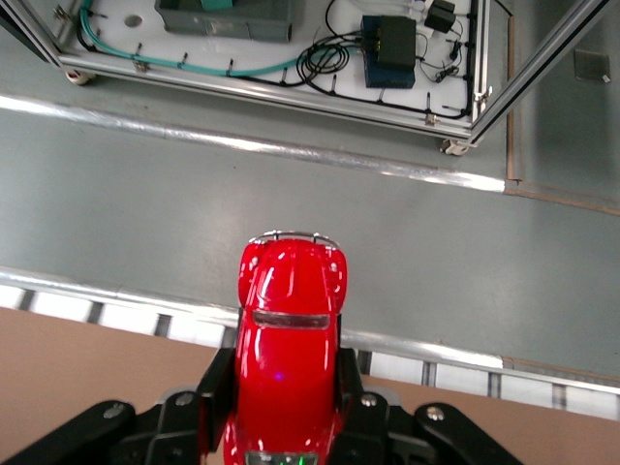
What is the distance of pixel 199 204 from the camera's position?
3.354 ft

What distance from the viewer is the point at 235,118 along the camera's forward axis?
3.595 ft

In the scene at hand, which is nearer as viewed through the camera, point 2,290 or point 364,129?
point 2,290

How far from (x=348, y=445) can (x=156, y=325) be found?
16.3cm

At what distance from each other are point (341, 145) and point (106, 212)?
676mm

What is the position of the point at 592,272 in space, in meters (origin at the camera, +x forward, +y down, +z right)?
(1.049, 0.108, 0.791)

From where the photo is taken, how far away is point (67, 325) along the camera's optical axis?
213mm

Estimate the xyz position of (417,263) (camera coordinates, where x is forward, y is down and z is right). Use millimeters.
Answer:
(1019, 78, 284)

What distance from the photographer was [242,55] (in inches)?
40.66

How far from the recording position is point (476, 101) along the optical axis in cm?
102.5

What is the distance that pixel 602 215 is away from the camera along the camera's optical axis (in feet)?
3.608

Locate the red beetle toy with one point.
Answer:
(288, 350)

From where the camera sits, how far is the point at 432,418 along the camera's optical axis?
4.15 inches

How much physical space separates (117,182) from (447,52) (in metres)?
1.008

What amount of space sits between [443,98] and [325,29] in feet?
1.286

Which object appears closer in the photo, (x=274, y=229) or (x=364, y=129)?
(x=274, y=229)

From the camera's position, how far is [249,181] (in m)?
1.048

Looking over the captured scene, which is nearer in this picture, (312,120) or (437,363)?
(437,363)
